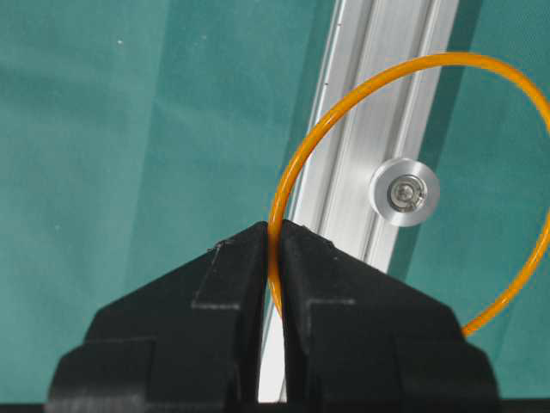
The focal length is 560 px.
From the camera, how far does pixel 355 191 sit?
0.309 meters

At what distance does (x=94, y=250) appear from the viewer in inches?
13.28

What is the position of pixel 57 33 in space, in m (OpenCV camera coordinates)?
(-0.117, -0.099, 0.306)

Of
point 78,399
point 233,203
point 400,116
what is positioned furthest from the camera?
point 233,203

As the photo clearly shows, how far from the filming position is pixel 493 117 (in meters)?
0.333

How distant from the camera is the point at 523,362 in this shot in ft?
1.235

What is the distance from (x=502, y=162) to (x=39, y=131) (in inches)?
10.80

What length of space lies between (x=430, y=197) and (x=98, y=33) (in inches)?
7.79

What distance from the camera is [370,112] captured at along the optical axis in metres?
0.299

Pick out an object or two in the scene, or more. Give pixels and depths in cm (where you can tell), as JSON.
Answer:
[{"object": "rubber", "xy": [361, 95]}, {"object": "shaft", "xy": [404, 193], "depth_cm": 27.2}]

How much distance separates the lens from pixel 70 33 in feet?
1.004

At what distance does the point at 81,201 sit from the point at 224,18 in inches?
5.29

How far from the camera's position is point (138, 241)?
33.7 cm

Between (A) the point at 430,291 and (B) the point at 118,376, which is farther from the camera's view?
(A) the point at 430,291

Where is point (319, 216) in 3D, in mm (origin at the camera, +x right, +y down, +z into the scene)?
(27, 1, 312)

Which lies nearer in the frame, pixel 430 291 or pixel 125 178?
pixel 125 178

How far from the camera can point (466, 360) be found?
0.073 meters

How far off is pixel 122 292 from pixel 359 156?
166 millimetres
